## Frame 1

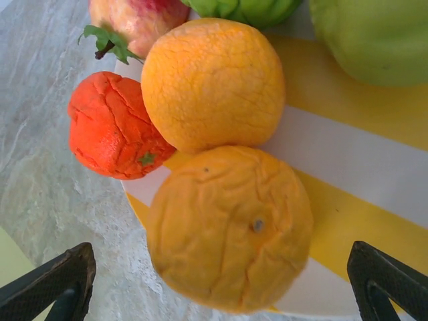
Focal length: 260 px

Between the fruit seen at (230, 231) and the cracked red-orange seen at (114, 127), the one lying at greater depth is the cracked red-orange.
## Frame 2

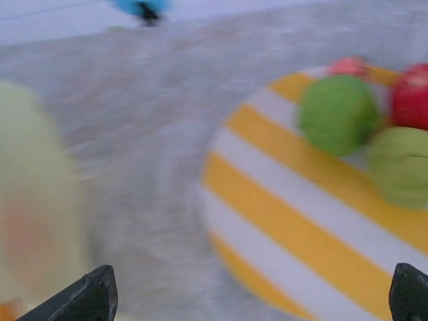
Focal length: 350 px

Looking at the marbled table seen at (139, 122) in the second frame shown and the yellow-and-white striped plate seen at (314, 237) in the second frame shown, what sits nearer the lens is the yellow-and-white striped plate.
